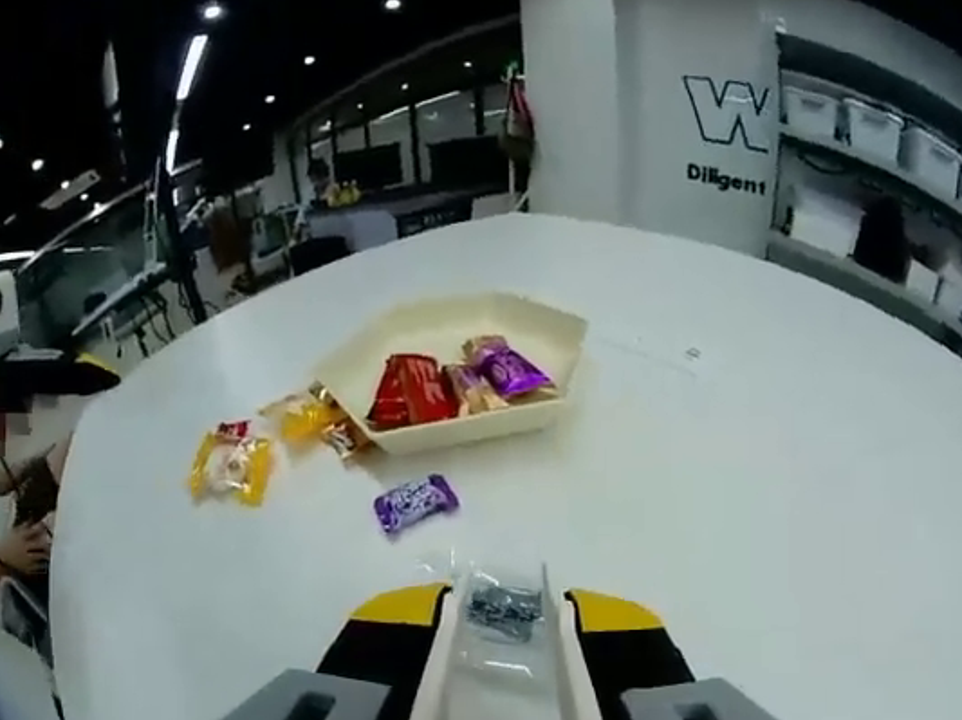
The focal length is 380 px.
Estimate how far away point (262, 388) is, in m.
0.32
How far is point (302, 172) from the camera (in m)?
3.89
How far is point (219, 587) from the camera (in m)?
0.16
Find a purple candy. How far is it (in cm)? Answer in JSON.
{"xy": [405, 506], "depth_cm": 20.0}
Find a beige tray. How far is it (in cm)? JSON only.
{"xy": [545, 334], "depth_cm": 33.0}
